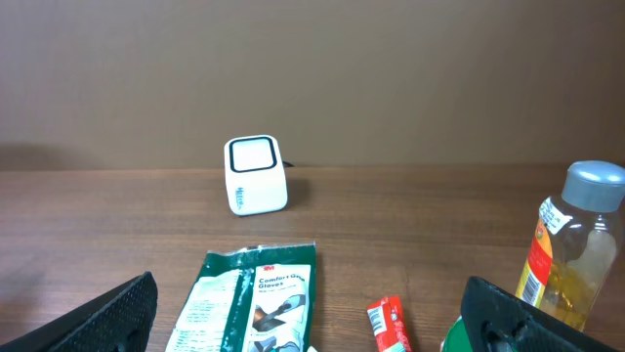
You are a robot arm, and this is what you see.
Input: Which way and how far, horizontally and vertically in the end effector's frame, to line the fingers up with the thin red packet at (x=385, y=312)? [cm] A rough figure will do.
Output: Right by 7 cm, then down by 16 cm.
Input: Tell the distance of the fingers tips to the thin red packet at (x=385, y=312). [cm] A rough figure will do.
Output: approx 22 cm
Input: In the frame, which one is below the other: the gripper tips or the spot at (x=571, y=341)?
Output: The spot at (x=571, y=341).
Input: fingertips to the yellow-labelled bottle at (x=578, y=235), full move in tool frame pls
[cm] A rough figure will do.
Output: Right by 18 cm, then down by 6 cm, then forward by 11 cm.
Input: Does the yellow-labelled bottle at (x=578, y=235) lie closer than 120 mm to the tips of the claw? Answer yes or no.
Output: No.
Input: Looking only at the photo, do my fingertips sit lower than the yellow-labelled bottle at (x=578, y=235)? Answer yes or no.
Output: Yes.
